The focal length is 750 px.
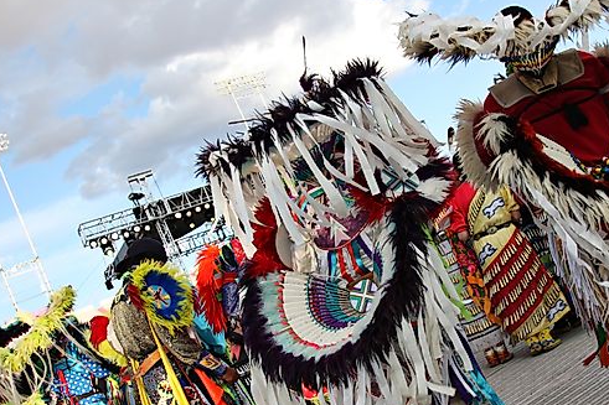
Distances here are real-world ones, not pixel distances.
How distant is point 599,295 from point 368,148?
1103 mm

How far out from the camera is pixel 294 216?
3.35 meters

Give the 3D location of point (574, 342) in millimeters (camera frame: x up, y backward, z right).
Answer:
(-1021, -5290, 1974)

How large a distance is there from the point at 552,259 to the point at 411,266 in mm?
694

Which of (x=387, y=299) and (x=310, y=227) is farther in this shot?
(x=310, y=227)

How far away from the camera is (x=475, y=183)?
321 centimetres

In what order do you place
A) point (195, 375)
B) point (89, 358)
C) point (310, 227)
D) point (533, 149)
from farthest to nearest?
point (89, 358) > point (195, 375) > point (310, 227) > point (533, 149)

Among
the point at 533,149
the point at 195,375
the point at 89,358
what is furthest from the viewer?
the point at 89,358

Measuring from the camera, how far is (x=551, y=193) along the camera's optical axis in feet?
9.02

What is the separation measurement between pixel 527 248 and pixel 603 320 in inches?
85.2

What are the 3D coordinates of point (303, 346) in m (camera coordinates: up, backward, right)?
(-0.61, -3.18, -0.01)

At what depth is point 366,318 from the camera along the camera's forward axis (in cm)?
299

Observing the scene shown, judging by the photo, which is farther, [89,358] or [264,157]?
[89,358]

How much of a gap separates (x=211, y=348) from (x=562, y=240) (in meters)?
2.19

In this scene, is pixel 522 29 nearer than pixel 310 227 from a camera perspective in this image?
Yes

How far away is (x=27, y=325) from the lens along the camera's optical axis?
708 centimetres

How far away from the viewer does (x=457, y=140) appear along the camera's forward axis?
10.6ft

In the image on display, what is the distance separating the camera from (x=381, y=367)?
288 cm

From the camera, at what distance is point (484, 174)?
313 centimetres

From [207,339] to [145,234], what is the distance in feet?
52.7

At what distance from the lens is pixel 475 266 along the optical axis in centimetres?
605

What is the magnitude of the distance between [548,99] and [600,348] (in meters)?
1.07

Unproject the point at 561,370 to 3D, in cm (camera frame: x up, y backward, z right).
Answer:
(-105, -452, 160)
